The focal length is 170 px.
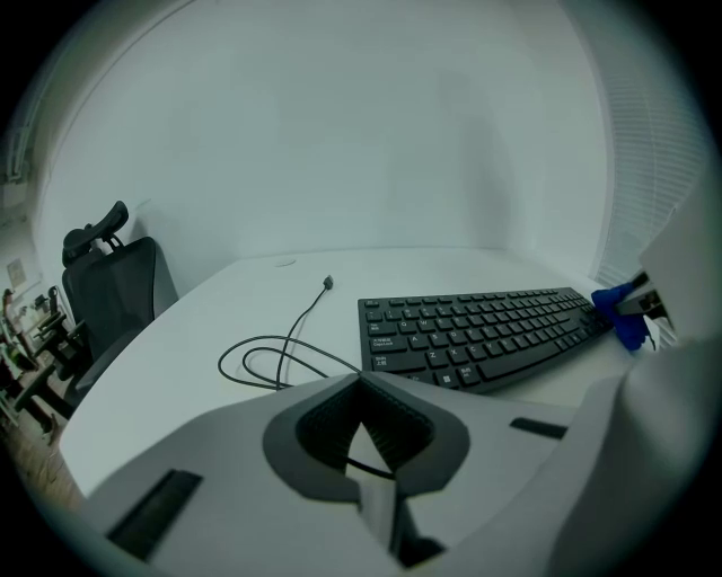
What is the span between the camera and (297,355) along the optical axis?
0.509 ft

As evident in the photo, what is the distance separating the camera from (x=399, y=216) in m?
0.467

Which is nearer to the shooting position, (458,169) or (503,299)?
(503,299)

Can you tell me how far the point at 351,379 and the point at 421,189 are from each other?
1.677ft

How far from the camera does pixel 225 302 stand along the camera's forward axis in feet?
0.806

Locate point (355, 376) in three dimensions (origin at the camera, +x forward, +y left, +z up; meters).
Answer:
(0.097, 0.004, -0.054)

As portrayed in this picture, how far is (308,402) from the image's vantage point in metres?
0.065

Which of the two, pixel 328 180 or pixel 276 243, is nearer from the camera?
pixel 328 180

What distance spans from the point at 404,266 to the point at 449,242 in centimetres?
26.3

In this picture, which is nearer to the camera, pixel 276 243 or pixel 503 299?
pixel 503 299

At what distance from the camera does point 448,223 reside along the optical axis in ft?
1.580

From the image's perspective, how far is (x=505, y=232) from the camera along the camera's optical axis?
499mm

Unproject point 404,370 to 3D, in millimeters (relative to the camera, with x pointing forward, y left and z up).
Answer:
(125, -33, -64)

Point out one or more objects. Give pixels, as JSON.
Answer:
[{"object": "black office chair", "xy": [107, 283]}]

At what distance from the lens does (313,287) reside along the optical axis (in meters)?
0.283

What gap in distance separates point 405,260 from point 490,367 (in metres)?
0.303

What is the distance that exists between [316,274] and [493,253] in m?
0.530

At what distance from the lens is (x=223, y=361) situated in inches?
5.52
